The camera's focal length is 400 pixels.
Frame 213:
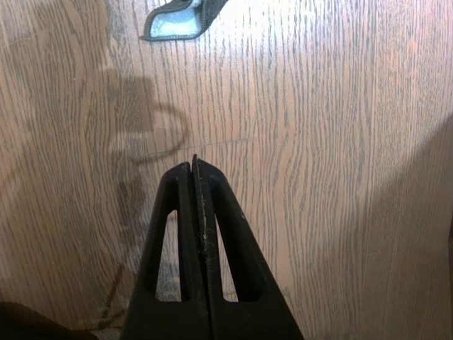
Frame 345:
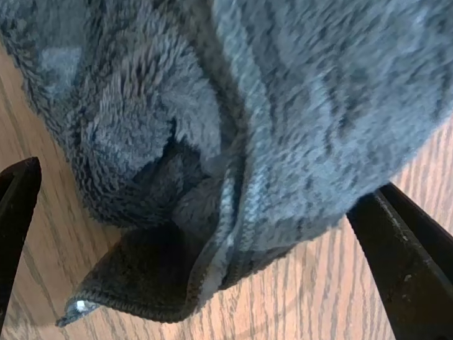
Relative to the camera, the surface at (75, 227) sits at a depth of 0.152 m.
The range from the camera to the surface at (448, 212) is 0.227 m.
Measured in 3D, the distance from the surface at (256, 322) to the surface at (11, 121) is 0.161 m.
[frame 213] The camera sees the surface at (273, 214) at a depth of 0.510 m.
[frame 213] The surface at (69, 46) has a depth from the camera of 0.401 m.
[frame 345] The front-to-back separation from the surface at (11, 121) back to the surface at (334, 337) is 0.120 m.
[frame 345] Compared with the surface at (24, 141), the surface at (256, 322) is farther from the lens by 0.087 m.
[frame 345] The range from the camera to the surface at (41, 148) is 0.134 m.
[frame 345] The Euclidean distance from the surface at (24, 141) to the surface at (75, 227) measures 0.040 m.
